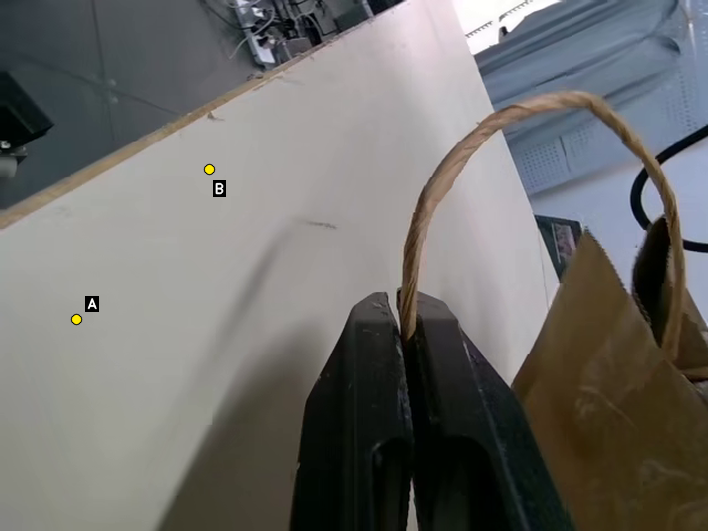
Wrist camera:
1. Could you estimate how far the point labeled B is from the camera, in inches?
Approx. 4 inches.
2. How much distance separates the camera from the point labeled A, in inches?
Approx. 3 inches.
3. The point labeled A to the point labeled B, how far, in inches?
Approx. 2 inches.
